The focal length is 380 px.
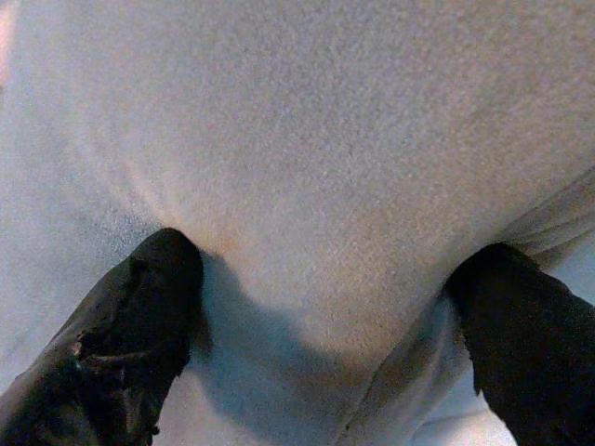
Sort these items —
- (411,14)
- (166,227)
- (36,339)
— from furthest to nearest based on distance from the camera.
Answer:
(36,339), (166,227), (411,14)

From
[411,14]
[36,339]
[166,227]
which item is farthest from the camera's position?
[36,339]

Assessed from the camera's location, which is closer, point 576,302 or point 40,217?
point 576,302

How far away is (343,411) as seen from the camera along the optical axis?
0.088m

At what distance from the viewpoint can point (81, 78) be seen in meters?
0.083

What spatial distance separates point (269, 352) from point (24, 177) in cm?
8.2

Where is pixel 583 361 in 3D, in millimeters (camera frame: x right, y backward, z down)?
(46, -60, 23)

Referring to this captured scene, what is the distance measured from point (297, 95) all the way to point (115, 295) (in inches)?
1.84

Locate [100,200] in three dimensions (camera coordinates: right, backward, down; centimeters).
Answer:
(-4.9, -9.6, -0.5)

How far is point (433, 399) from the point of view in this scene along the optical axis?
0.309 feet

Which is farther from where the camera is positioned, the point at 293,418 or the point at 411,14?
the point at 293,418

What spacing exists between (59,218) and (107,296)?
51 millimetres

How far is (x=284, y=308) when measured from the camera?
79 mm

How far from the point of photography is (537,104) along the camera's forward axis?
0.057m

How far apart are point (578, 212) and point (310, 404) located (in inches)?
2.75

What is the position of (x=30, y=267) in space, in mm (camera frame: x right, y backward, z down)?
(-78, -111, 14)

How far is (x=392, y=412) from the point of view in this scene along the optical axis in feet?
0.299

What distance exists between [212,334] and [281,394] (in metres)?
0.022

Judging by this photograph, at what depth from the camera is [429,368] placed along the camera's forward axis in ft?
0.288

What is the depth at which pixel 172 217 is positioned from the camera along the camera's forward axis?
0.086 meters

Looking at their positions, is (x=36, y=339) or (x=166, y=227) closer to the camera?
(x=166, y=227)

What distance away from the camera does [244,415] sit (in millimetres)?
92

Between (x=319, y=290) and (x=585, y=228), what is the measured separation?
0.192 ft
